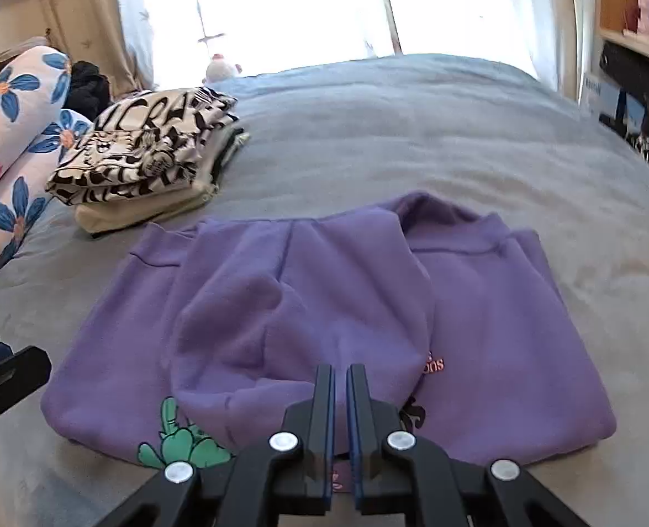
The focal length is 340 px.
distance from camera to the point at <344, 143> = 575 mm
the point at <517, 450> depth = 173 mm
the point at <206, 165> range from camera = 510 mm
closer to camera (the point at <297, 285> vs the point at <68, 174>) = the point at <297, 285>
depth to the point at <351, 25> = 1044 mm
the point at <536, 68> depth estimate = 944 mm
